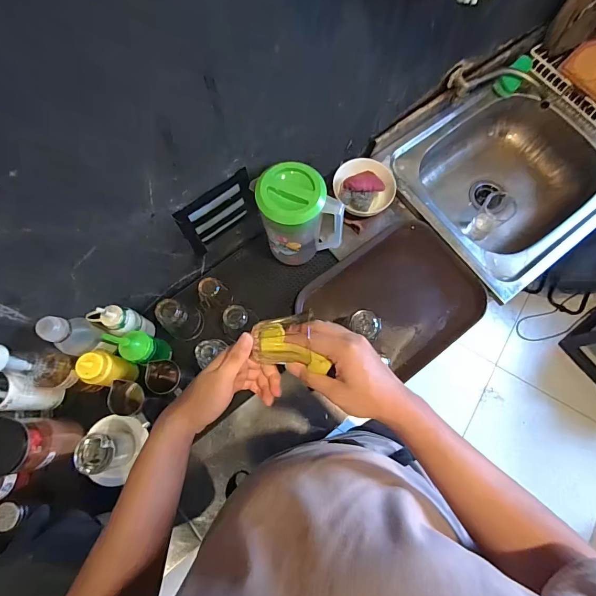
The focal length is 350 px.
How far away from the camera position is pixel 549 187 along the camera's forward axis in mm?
1008

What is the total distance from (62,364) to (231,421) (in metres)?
0.333

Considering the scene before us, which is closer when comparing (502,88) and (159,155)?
(159,155)

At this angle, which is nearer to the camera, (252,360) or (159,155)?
(252,360)

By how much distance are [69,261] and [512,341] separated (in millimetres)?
1589

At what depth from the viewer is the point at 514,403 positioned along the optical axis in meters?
1.424

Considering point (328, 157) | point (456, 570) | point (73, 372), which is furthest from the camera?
point (328, 157)

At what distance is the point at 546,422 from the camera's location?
4.610 ft

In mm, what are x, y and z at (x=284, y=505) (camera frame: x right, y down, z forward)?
(-12, 193, 322)

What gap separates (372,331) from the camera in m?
0.666

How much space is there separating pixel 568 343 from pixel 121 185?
1.705m

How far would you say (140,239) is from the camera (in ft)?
1.992

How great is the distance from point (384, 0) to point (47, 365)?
2.627 ft

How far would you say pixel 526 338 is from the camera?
1.478 m

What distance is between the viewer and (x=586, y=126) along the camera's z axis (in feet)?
3.050

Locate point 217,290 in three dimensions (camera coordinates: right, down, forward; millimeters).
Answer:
(-171, -15, 766)

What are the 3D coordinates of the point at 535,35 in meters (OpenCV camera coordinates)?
(0.617, -0.677, 0.922)

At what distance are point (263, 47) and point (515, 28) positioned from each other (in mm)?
787

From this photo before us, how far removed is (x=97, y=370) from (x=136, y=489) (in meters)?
0.343

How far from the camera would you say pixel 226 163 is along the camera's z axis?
0.605 meters

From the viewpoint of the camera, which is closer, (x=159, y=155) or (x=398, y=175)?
(x=159, y=155)

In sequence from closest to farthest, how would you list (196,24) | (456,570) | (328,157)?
(456,570) < (196,24) < (328,157)

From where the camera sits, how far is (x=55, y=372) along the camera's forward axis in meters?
0.646
